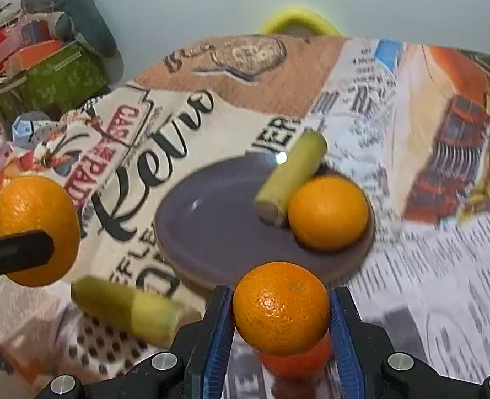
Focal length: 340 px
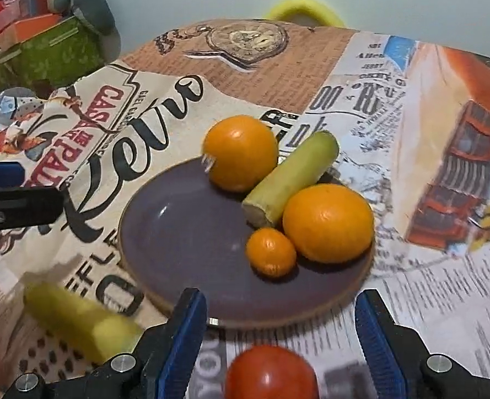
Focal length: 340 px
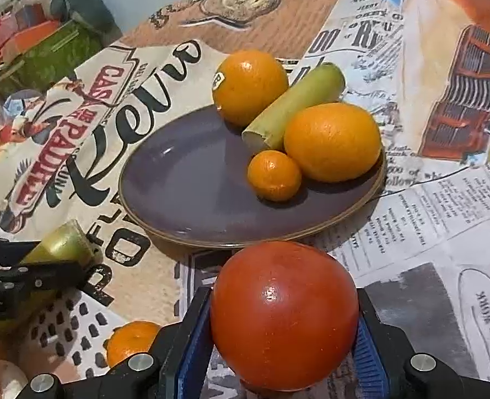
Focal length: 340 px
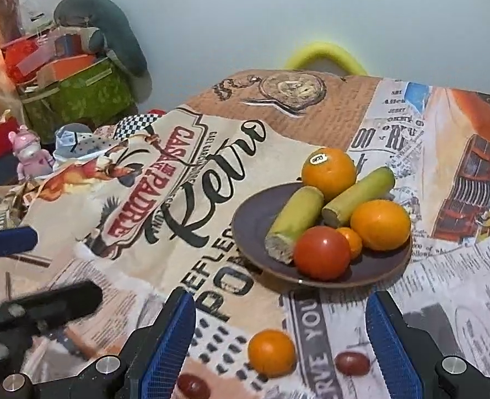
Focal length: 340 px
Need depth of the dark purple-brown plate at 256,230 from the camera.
14.7in

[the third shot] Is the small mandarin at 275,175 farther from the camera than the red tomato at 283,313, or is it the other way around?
the small mandarin

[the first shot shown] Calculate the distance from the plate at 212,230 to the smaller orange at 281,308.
8.3in

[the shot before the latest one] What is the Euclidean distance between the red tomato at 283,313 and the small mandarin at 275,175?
5.0in

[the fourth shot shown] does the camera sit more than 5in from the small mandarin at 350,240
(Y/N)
Y

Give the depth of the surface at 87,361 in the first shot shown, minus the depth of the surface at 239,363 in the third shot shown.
5.3in

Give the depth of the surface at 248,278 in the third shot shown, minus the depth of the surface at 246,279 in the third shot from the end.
-5.3in

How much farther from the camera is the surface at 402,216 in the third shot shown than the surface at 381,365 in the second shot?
4.4in

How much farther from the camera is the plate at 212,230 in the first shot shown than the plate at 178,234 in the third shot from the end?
1.7in

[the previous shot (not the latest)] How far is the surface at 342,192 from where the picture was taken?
8.3in

